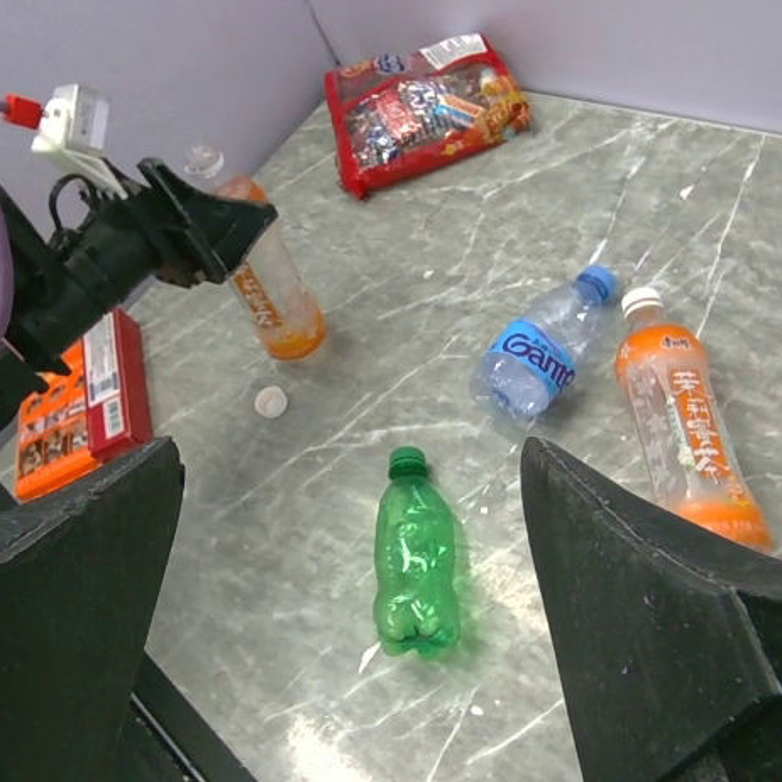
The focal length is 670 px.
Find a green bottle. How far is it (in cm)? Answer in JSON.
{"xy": [417, 608], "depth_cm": 43.7}
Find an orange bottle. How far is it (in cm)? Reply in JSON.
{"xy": [660, 363], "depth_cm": 46.9}
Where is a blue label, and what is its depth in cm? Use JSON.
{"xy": [522, 341], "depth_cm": 50.9}
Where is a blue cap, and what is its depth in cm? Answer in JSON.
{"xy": [598, 275], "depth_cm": 56.5}
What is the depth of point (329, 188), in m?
0.800
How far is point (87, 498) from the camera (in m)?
0.104
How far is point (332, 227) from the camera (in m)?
0.759
